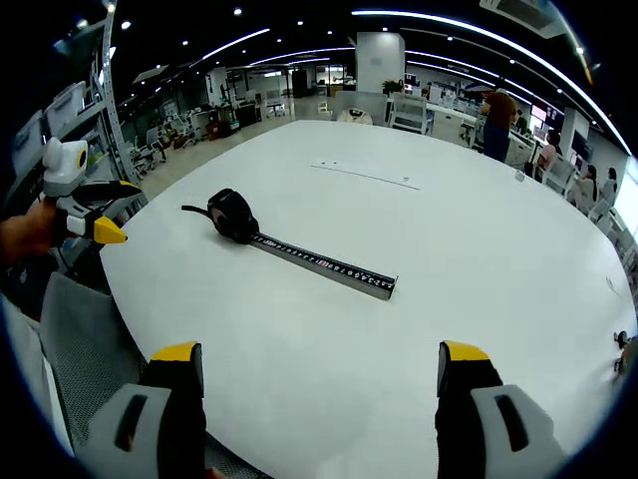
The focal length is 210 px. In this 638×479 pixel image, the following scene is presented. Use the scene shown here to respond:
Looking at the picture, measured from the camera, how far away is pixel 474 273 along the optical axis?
27.7 cm

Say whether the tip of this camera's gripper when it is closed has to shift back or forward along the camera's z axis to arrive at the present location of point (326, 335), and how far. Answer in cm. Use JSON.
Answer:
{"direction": "forward", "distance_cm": 10.4}

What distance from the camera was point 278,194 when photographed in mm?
455

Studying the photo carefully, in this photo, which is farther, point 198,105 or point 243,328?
point 198,105

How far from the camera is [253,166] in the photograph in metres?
0.588

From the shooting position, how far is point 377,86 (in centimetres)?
415.4

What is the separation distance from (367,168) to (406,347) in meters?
0.464

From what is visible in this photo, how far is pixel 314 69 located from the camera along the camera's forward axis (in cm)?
479.5

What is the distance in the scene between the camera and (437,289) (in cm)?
26.4

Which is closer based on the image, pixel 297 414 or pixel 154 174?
pixel 297 414

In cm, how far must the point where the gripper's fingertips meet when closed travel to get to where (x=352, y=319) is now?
12.4

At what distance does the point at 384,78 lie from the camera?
3941mm

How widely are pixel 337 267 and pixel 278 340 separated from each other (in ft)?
0.403

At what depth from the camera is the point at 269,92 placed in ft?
15.635

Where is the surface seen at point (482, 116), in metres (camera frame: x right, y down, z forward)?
(2.255, -1.839, 1.899)

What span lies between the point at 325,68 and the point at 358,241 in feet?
22.681

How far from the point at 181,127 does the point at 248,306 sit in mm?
5503

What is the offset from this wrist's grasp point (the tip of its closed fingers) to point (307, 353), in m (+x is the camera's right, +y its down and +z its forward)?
(-0.022, 0.058, 0.089)

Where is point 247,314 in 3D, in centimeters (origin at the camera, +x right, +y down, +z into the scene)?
(-9.7, 8.8, 25.0)

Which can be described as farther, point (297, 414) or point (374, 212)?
point (374, 212)

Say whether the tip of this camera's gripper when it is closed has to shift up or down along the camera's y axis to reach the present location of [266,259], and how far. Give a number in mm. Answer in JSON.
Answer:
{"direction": "up", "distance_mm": 41}

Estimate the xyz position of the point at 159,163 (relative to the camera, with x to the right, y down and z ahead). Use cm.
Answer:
(-351.5, -179.4, 327.4)

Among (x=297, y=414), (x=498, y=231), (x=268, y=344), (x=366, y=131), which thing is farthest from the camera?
(x=366, y=131)

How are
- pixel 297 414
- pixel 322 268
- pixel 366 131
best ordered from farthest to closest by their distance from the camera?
pixel 366 131 > pixel 322 268 > pixel 297 414

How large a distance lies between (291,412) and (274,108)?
6.191 meters

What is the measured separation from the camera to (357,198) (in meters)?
0.430

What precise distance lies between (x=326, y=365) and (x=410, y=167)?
1.830 feet
